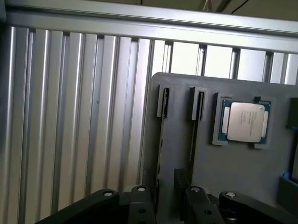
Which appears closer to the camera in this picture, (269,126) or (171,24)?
(269,126)

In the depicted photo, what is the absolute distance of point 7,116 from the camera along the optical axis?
0.235 metres

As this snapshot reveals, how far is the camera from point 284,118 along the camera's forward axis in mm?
228

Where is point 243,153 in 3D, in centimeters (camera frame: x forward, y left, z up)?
(22.9, -11.0, -4.8)

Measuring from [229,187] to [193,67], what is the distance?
149mm

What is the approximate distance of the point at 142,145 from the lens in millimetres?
238

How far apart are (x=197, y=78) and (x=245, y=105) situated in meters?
0.060

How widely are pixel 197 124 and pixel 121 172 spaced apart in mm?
108

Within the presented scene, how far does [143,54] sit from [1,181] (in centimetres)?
23.1

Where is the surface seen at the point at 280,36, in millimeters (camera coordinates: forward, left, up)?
(238, -158, 91)

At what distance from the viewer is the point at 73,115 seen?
237 mm

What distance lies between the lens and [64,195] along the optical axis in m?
0.237

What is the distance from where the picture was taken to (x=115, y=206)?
0.096 m

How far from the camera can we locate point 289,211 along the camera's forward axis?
0.211m

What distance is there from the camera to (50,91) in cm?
23.6

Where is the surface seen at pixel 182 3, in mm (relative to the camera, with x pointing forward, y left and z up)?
(1073, -181, 582)

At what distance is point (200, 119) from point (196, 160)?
5.3cm

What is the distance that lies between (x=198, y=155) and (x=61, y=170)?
16.5cm

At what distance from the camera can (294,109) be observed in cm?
22.0
